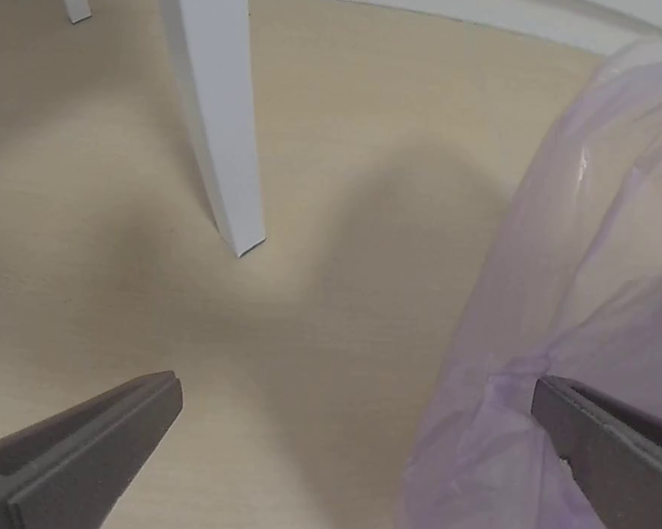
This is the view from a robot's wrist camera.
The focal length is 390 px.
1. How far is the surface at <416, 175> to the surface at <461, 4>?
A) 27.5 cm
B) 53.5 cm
A
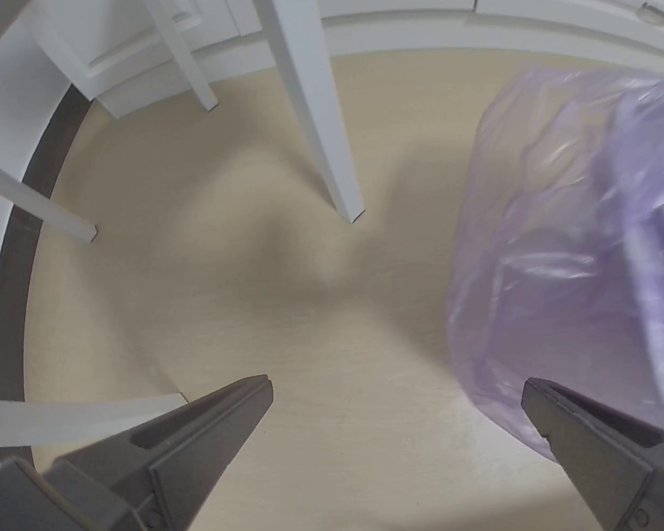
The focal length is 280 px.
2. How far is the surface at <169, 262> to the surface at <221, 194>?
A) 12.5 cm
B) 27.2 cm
A
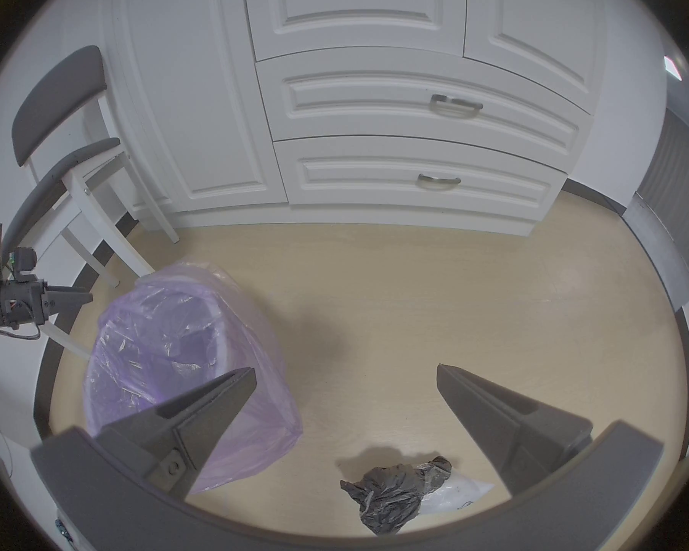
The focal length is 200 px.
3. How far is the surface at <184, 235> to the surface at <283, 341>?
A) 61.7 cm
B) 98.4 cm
A
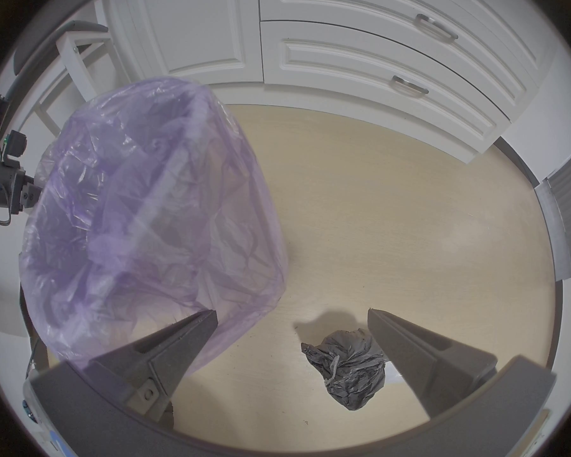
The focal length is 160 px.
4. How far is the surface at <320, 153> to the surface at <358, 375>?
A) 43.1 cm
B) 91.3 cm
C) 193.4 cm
A
